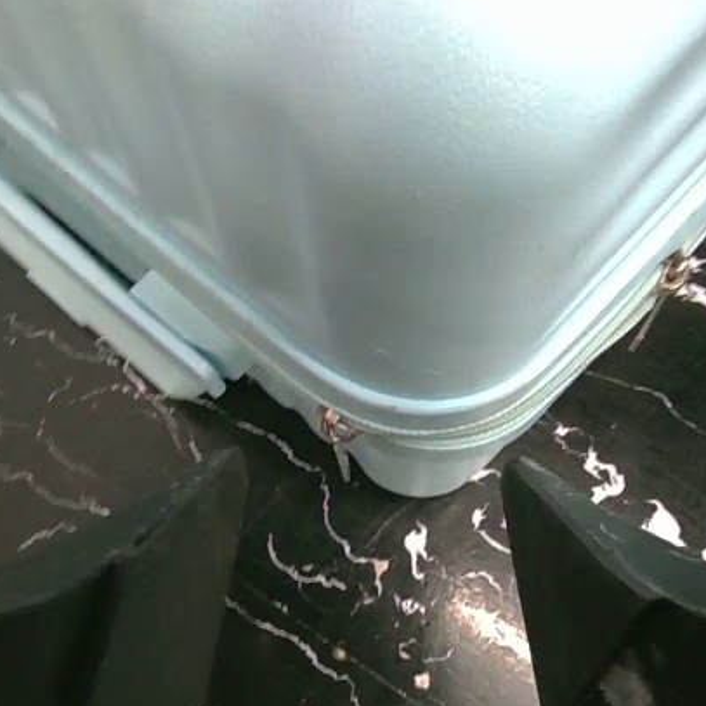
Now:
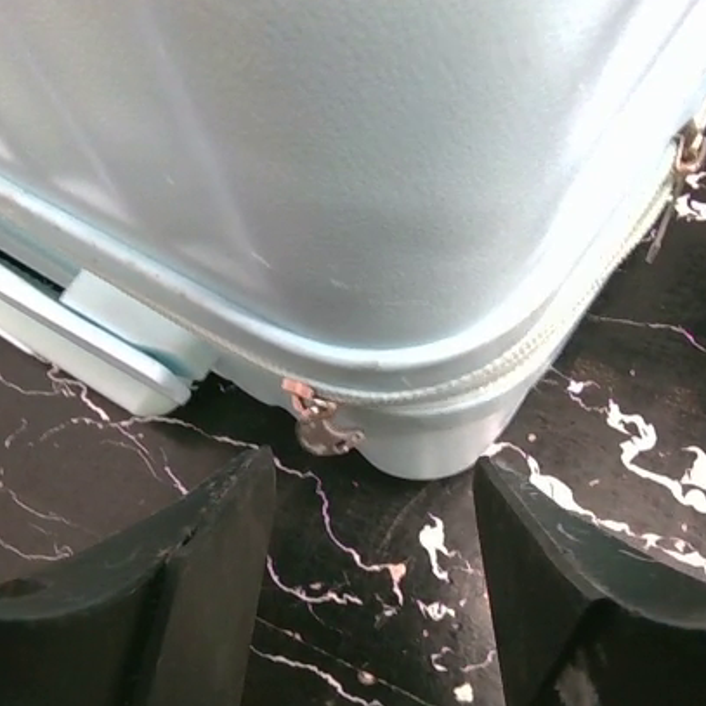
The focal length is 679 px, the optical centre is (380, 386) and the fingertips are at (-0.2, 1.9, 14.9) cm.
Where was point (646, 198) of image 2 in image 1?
[633, 304]
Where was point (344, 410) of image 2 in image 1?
[361, 436]
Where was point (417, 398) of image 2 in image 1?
[421, 436]
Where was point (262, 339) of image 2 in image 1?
[308, 371]
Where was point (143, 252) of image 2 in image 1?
[225, 285]
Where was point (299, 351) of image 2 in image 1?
[336, 386]
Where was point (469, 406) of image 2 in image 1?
[460, 448]
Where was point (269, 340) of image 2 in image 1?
[314, 373]
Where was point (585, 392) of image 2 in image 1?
[569, 437]
